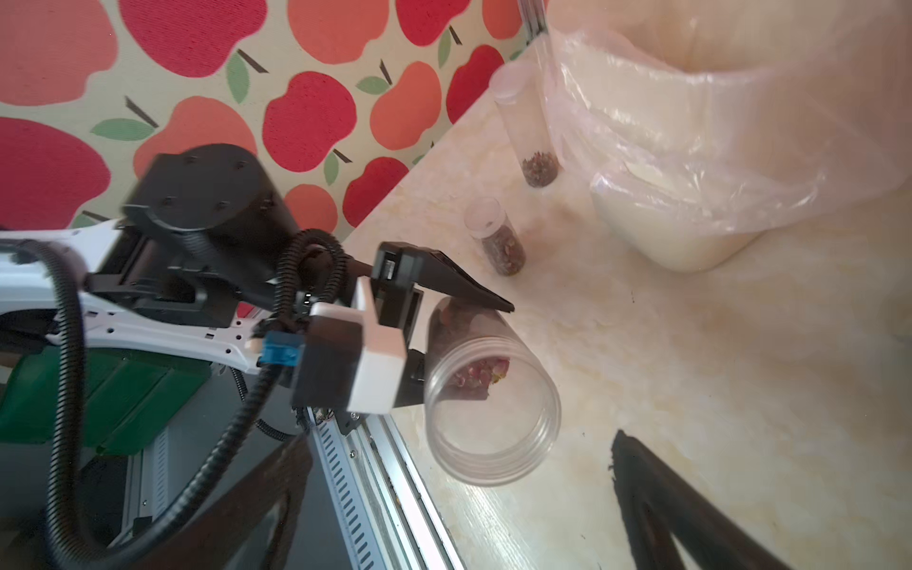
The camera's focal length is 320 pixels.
Q: To line the hand up with the tall jar at column 527, row 134, how far left or right, and how far up or down, in centimeters?
A: Right: 9.4 centimetres / up: 5.2 centimetres
Q: Depth reading at the tall jar at column 527, row 134, in centimeters?
A: 45.6 centimetres
Q: Camera view: the short jar at column 497, row 237 left or right of the gripper?
A: Right
